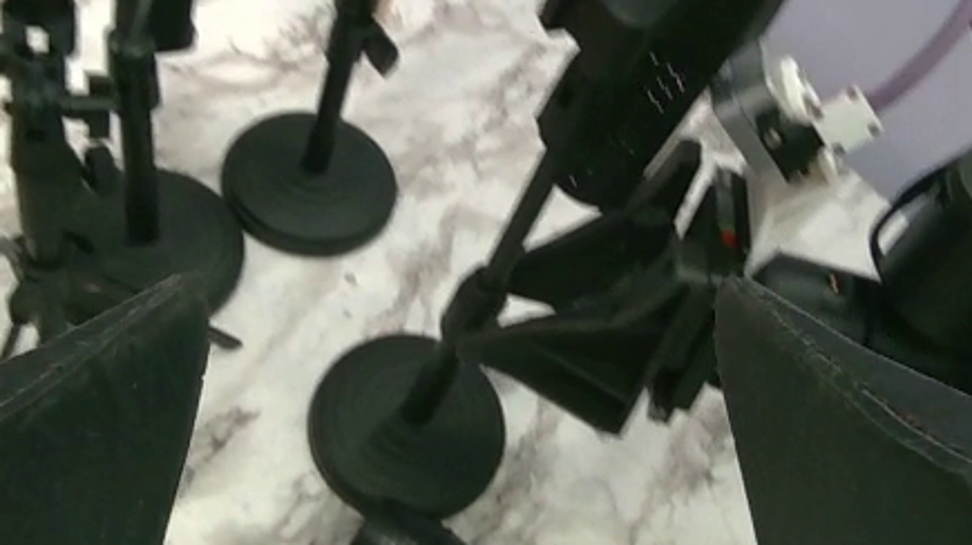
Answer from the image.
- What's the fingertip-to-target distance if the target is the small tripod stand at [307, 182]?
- Approx. 41.9 centimeters
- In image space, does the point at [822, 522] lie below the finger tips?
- Yes
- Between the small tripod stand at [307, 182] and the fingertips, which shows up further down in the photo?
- The fingertips
